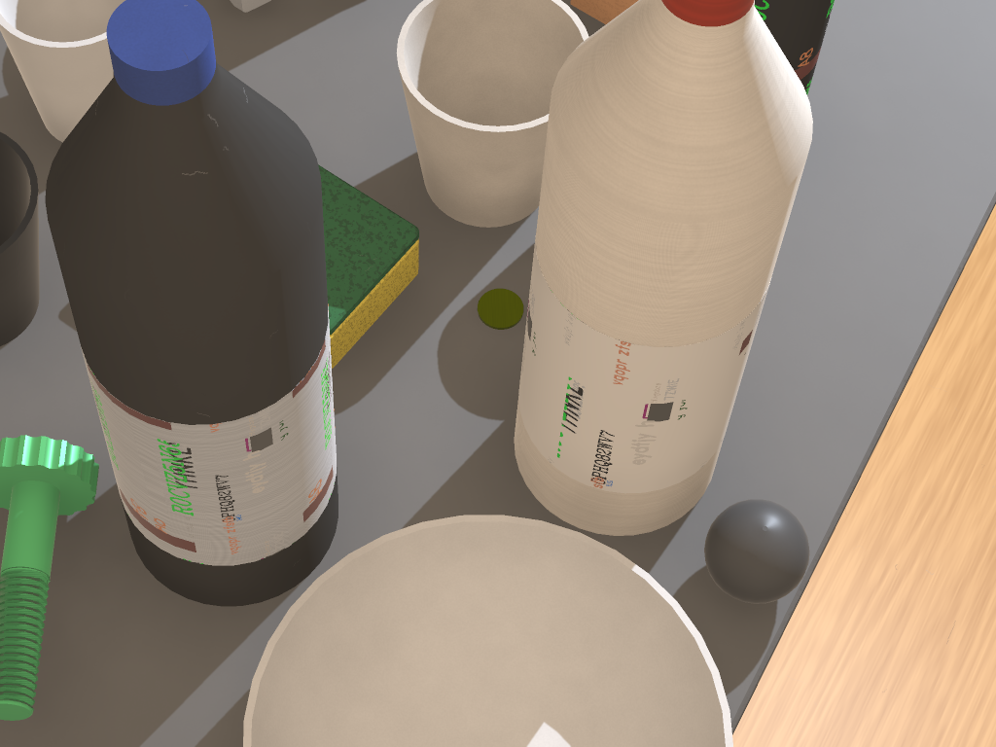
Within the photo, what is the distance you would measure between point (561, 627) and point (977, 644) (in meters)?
1.082

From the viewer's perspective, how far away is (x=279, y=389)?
2.265 feet

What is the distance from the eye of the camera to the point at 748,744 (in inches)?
68.80

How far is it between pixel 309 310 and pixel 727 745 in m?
0.235

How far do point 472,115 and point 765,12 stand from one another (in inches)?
6.30

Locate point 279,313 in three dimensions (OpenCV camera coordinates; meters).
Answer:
(-0.071, -0.019, 0.651)

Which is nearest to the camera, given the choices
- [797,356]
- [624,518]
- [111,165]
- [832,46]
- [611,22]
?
[111,165]

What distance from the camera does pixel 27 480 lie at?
81.0 cm

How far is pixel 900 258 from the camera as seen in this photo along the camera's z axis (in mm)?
925

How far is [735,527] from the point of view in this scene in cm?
80.8

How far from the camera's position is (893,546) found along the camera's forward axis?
1850mm

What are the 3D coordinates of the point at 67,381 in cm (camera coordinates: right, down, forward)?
(-18.7, 0.4, 87.3)

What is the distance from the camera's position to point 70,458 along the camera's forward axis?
809 millimetres

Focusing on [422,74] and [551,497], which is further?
[422,74]

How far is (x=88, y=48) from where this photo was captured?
86.0 cm

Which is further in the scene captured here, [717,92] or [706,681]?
[706,681]

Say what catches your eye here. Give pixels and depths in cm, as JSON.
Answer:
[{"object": "ball", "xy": [757, 551], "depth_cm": 80.2}, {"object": "coin", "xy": [500, 308], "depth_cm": 89.9}]

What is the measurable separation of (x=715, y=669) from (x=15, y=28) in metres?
0.401
